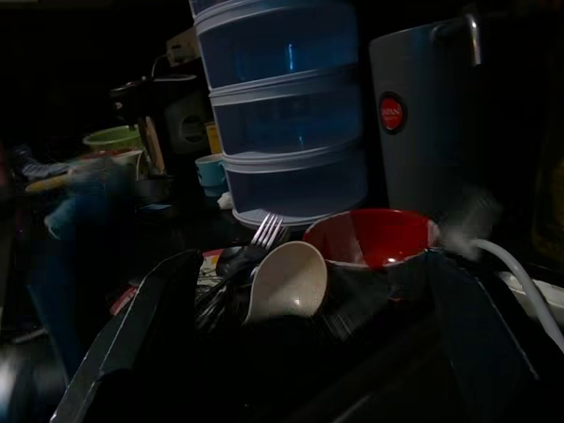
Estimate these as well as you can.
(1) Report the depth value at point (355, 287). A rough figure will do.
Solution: 31 centimeters from the camera.
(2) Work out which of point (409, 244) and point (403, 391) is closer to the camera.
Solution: The nearer one is point (403, 391).
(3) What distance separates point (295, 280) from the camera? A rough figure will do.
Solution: It's roughly 32 centimeters from the lens.
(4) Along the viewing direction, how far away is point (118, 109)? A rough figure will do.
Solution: 83 centimeters or so.
